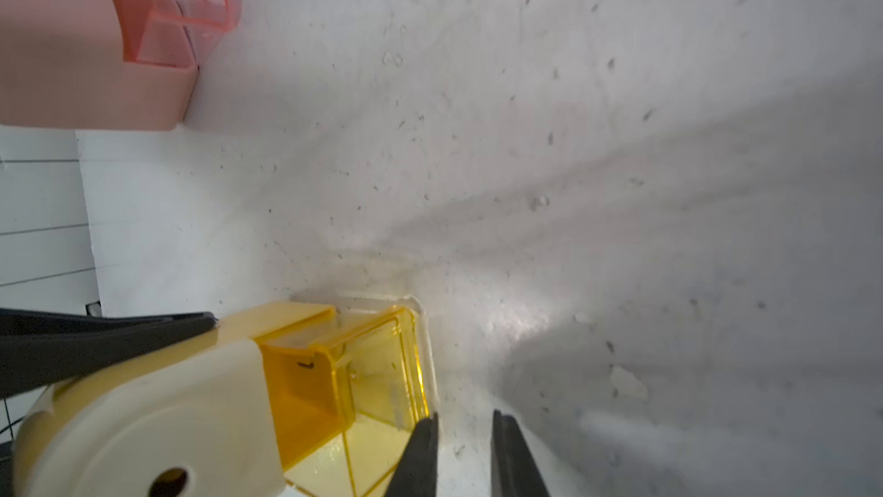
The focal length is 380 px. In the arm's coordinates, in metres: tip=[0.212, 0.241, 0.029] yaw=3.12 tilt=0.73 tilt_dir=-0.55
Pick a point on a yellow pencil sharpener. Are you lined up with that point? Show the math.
Yellow pencil sharpener: pixel (157, 447)
Where the gripper would land if it went straight down: (504, 405)
Offset right in the picture ≈ -0.060 m
Offset up in the picture ≈ -0.001 m
Picture right, in the arm's axes = (cos(yaw), sin(yaw)) = (cos(3.12), sin(3.12)) = (-1.000, 0.022)
Picture up, in the arm's axes = (-sin(yaw), cos(yaw)) = (-0.022, -1.000)
Move = offset right * picture right + offset up * picture up = -0.060 * (-1.000, 0.022) + (-0.001) * (-0.022, -1.000) = (0.060, 0.000) m
Goal = tip + move = (0.212, 0.241) + (0.060, 0.000) = (0.272, 0.241) m
Length of the move = sqrt(0.060^2 + 0.000^2) = 0.060 m
Lined up (within 0.02 m)? 0.060 >= 0.02, so no
